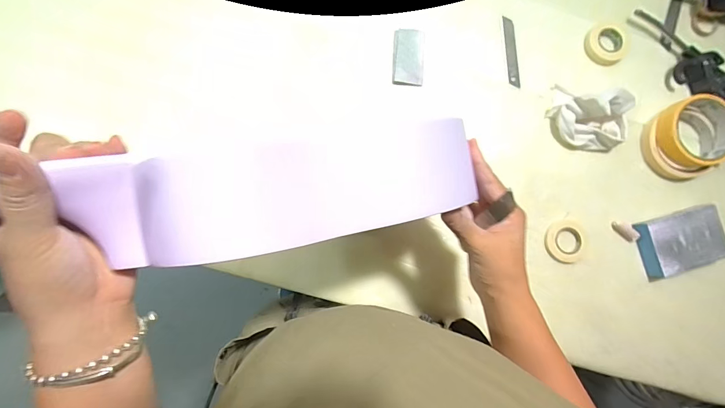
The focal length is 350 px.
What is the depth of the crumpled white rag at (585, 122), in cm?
45.4
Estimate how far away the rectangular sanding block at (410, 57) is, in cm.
47.0
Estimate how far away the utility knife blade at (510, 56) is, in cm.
48.1
